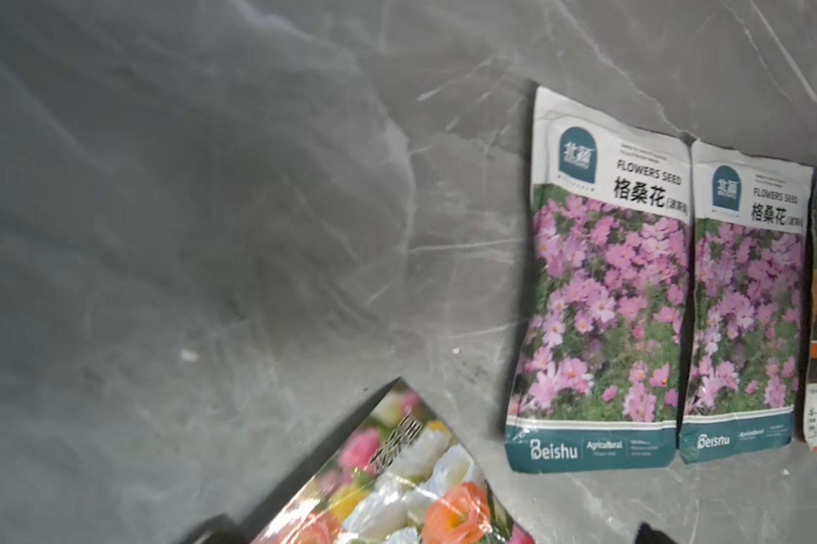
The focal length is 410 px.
Roughly how long would you say the multicolour packet located at (594, 395) is (mm)?
=> It comes to about 171 mm.
Could you estimate how far the multicolour packet located at (594, 395) is from the camera (mm)?
=> Its depth is about 211 mm.
